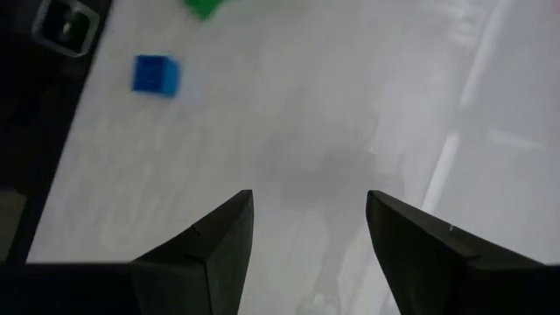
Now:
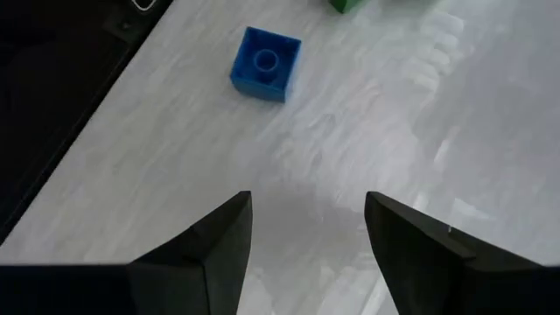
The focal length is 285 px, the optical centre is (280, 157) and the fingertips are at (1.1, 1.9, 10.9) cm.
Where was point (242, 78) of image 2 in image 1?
[141, 89]
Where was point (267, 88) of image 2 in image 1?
[157, 92]
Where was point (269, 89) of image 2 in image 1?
[158, 92]
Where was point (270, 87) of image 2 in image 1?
[158, 91]
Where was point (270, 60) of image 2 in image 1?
[153, 75]
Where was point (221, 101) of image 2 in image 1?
[138, 104]
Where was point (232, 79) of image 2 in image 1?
[136, 91]
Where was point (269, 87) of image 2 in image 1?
[157, 91]
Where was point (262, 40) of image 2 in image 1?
[147, 62]
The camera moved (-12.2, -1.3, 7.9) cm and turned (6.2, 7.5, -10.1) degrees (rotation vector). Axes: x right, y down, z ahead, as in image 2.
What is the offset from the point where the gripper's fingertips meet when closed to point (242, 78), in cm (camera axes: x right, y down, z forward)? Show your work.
Same point in image 1: (141, 89)
Lens distortion: small
Without the rotation = (141, 89) rotated by (-6.2, -7.5, 10.1) degrees = (108, 89)
Parallax in x = 108 - 242 = -134 px
Pixels from centre = 108 - 280 = -172 px
Depth = (focal length · move right - pixels from centre · move ahead) / parallax = (285 · (-12.2) - (-172) · 7.9) / (-134) = (-3477 - (-1358.8)) / (-134) = -2118.2 / (-134) = 15.8 cm
Right of the camera = (x - centre x) · depth / focal length = (242 - 280) · 15.8 / 285 = -2.1 cm
Down from the camera = (y - centre y) · depth / focal length = (78 - 157) · 15.8 / 285 = -4.4 cm
From the fingertips = (right, down, depth) - fingertips = (-2.1, -4.4, 15.8) - (1.1, 1.9, 10.9) = (-3.2, -6.3, 4.9) cm
Between the fingers? no
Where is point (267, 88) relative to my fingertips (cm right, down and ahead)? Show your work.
Same point in image 1: (157, 92)
Lens distortion: small
Without the rotation = (157, 92) rotated by (-6.2, -7.5, 10.1) degrees = (125, 96)
Parallax in x = 125 - 267 = -142 px
Pixels from centre = 125 - 280 = -155 px
Depth = (focal length · move right - pixels from centre · move ahead) / parallax = (285 · (-12.2) - (-155) · 7.9) / (-142) = (-3477 - (-1224.5)) / (-142) = -2252.5 / (-142) = 15.9 cm
Right of the camera = (x - centre x) · depth / focal length = (267 - 280) · 15.9 / 285 = -0.7 cm
Down from the camera = (y - centre y) · depth / focal length = (88 - 157) · 15.9 / 285 = -3.8 cm
From the fingertips = (right, down, depth) - fingertips = (-0.7, -3.8, 15.9) - (1.1, 1.9, 10.9) = (-1.8, -5.7, 5.0) cm
Between the fingers? no
